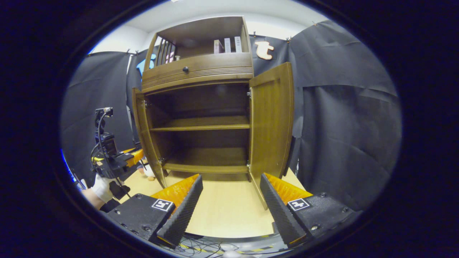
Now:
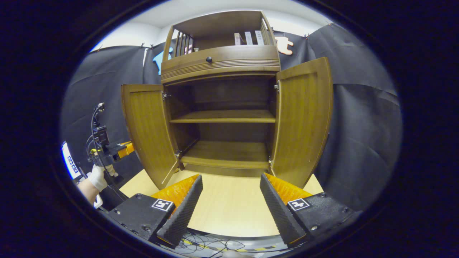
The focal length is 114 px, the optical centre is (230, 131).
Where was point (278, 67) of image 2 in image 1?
[251, 74]
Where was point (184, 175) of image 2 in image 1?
[170, 181]
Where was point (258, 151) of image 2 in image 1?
[237, 155]
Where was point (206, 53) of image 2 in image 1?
[185, 63]
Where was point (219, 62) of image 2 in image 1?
[196, 71]
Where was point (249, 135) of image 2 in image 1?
[228, 141]
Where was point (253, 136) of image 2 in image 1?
[233, 141]
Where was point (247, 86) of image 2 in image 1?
[225, 93]
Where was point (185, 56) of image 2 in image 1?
[165, 65]
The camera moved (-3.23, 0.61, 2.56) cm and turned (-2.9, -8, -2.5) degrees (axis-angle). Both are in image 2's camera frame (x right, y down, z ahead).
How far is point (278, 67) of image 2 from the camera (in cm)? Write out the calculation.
In image 1: (251, 74)
Lens distortion: too large to triangulate
Estimated depth: about 35.6 cm
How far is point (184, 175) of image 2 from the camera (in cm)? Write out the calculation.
In image 1: (170, 181)
Lens distortion: too large to triangulate
Estimated depth: about 63.3 cm
